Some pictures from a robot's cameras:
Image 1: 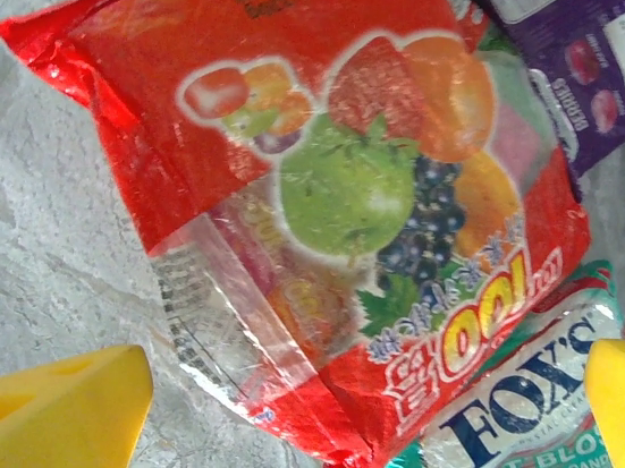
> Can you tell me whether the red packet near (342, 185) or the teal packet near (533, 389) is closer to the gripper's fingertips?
The red packet.
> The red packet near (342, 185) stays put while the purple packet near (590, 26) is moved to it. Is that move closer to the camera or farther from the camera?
Closer.
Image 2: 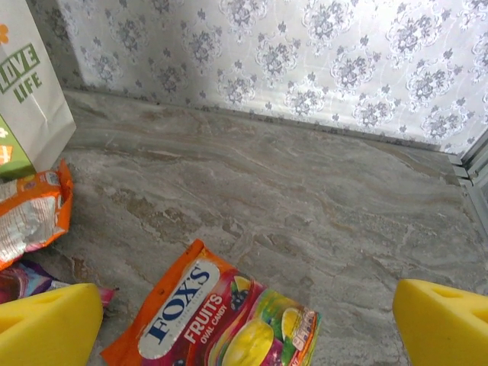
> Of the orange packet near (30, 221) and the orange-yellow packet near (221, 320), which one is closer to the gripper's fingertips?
The orange-yellow packet.
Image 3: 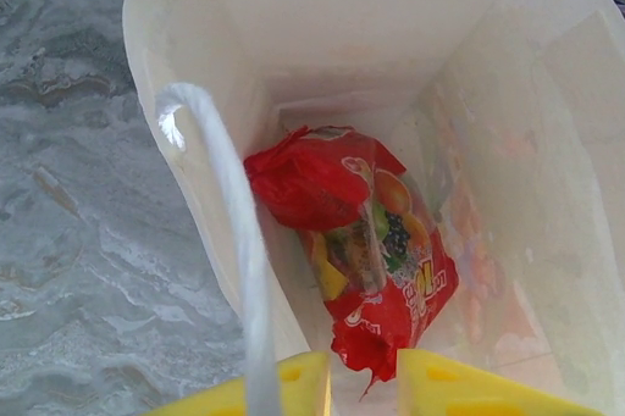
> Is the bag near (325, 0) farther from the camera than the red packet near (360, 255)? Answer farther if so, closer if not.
Closer.
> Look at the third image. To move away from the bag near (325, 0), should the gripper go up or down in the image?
Down.
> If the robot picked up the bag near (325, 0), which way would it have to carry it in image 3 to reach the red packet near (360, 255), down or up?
Down.
